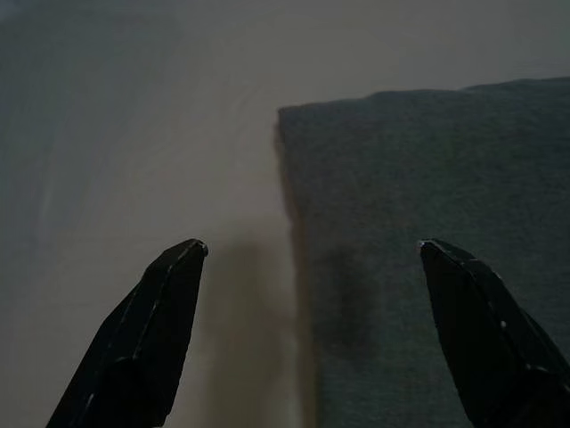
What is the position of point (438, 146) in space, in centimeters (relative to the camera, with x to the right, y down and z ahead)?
(8.4, -3.7, 20.3)

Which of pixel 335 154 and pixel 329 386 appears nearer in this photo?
pixel 329 386

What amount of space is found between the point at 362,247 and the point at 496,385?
0.119 m

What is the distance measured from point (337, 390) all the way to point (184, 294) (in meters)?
0.111

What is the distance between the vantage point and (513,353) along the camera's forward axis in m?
0.068

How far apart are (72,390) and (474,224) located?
176 millimetres

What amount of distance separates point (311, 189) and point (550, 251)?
0.127 metres

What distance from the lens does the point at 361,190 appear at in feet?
0.668

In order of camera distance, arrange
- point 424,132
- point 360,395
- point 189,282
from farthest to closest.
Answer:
point 424,132 > point 360,395 > point 189,282

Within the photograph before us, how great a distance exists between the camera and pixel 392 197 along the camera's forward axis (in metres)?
0.194

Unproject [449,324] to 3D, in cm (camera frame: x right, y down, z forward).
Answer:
(4.0, 2.8, 9.0)

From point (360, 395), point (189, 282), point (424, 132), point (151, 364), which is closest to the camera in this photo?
point (151, 364)

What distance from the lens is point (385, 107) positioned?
0.747 feet

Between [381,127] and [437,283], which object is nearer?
[437,283]

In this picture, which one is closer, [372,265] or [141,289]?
[141,289]

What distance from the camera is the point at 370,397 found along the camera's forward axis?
16.1cm

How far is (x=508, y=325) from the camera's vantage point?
0.071 meters

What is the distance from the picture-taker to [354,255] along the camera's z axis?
0.189 meters

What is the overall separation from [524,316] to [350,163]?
0.495ft

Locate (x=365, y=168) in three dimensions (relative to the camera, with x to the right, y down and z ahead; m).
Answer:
(0.044, -0.026, 0.209)

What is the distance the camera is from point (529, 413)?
0.067 metres

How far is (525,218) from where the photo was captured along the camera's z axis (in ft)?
0.579

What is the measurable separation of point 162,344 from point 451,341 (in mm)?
68
